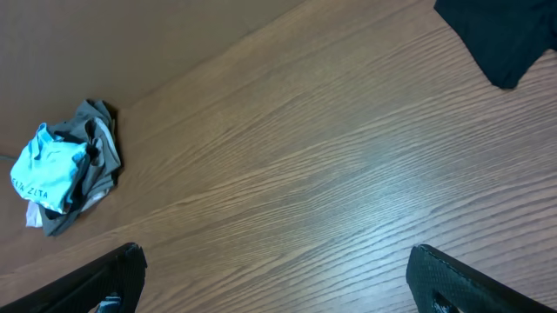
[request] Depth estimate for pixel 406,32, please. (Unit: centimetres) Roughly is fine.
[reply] 51 cm
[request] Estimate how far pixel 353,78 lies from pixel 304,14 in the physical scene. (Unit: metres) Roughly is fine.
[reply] 0.24 m
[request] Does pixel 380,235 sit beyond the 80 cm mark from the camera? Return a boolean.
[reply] False
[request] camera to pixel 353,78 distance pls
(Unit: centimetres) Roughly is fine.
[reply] 52 cm
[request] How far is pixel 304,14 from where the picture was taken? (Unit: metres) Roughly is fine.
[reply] 0.66 m
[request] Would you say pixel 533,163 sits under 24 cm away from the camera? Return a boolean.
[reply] False
